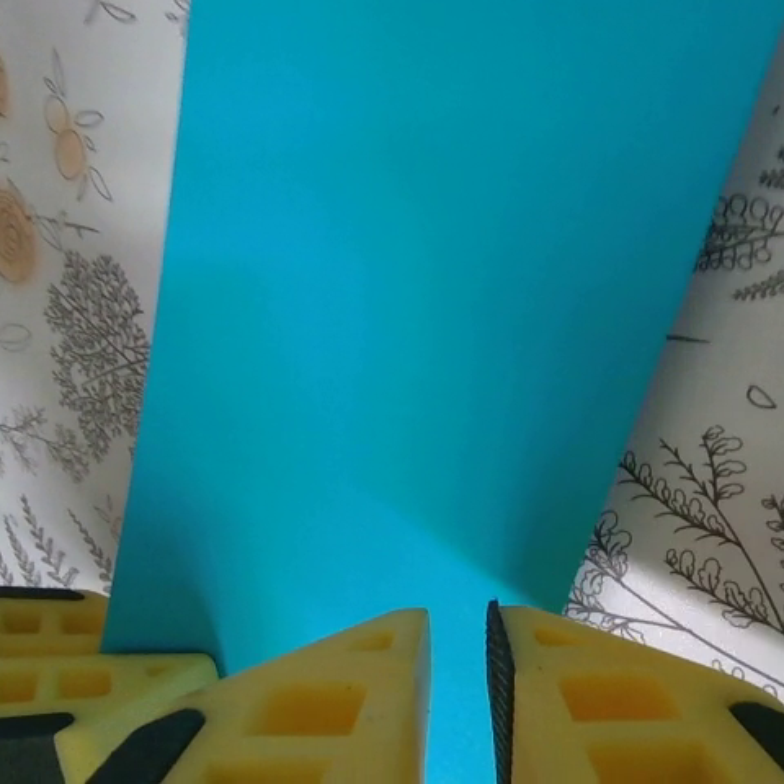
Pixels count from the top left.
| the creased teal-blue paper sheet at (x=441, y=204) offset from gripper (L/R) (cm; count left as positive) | 0.3 |
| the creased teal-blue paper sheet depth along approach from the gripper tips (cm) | 2.7 |
